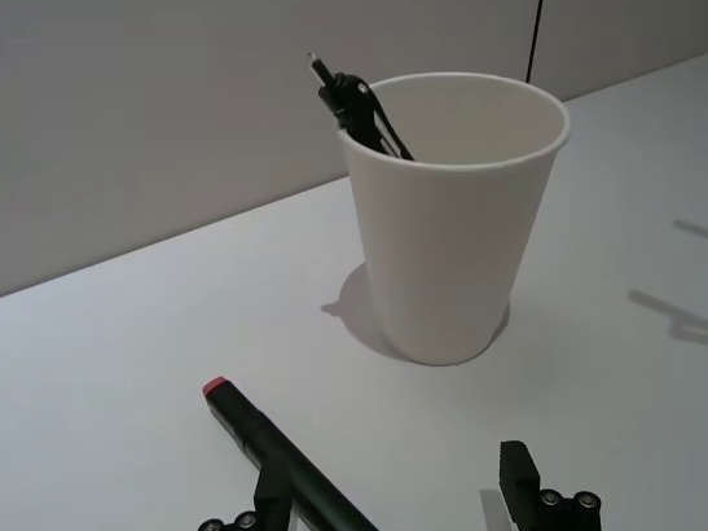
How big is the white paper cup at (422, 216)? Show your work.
True size: about 12.6 cm
Endpoints: (381, 331), (474, 74)
Size in pixels = sqrt((474 - 381)^2 + (331 - 74)^2) = 273 px
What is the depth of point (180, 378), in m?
0.247
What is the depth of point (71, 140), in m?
0.276
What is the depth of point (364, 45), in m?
0.341
